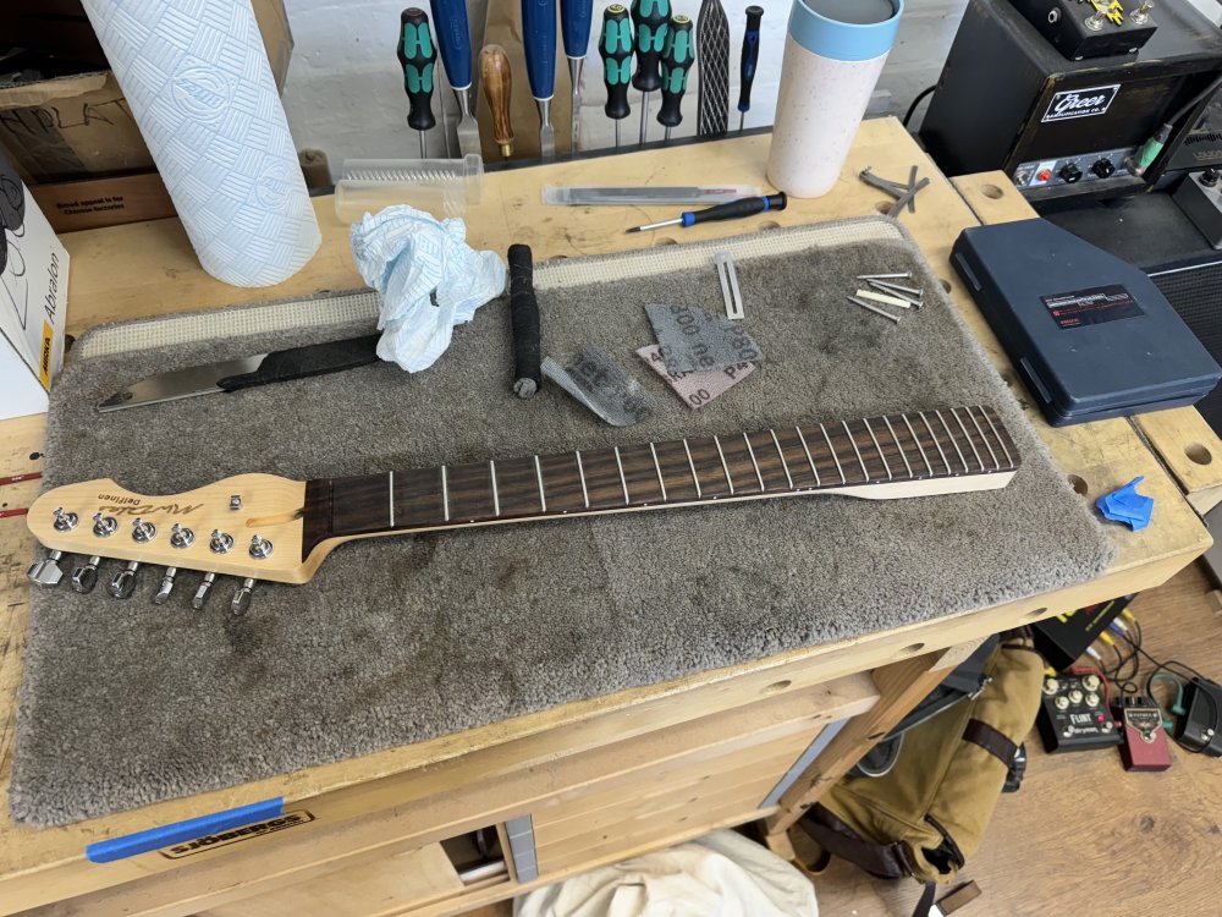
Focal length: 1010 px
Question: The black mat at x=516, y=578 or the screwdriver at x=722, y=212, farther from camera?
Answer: the screwdriver

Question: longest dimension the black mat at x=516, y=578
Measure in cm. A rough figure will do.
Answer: 68 cm

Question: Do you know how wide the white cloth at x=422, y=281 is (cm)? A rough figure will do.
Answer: 11 cm

